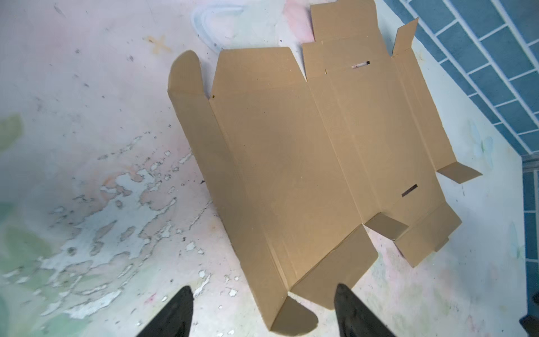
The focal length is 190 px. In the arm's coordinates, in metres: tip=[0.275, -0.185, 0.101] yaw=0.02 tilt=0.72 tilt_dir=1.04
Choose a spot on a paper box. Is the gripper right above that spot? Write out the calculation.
Paper box: pixel (306, 160)
Going straight down, the gripper lands at: (218, 255)
Gap right in the picture ≈ 0.106 m
Gap up in the picture ≈ 0.096 m
Picture right, in the arm's axes = (cos(yaw), sin(yaw)) = (cos(0.02), sin(0.02)) = (1.000, 0.020)
Picture up, in the arm's axes = (-sin(yaw), cos(yaw)) = (-0.020, 1.000)
Move = gap right * picture right + gap up * picture up = 0.106 * (1.000, 0.020) + 0.096 * (-0.020, 1.000) = (0.104, 0.098) m
New position = tip + move = (0.275, -0.185) + (0.104, 0.098) = (0.379, -0.087) m
Length of the move = sqrt(0.104^2 + 0.098^2) = 0.143 m
Lined up (within 0.02 m)? 0.143 >= 0.02, so no
